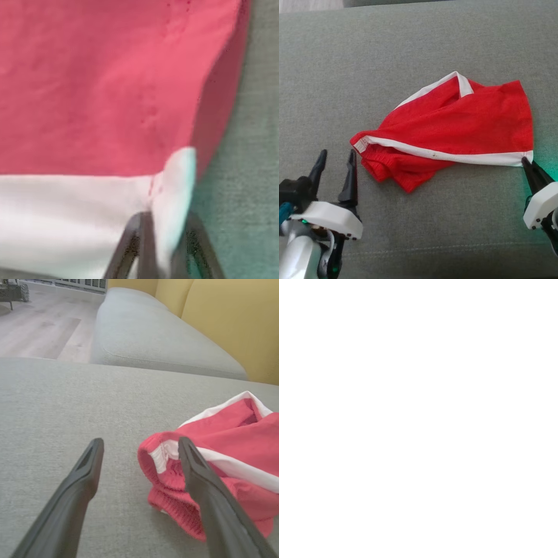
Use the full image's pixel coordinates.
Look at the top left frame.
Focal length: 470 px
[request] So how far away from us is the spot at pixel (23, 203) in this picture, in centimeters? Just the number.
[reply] 10.9
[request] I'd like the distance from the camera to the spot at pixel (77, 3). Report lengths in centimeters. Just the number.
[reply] 12.0
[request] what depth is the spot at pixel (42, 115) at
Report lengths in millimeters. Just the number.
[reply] 116
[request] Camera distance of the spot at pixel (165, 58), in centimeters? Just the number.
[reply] 11.3
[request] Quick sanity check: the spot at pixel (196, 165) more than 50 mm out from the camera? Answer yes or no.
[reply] Yes
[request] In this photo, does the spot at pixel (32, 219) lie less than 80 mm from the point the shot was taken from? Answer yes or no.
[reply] No
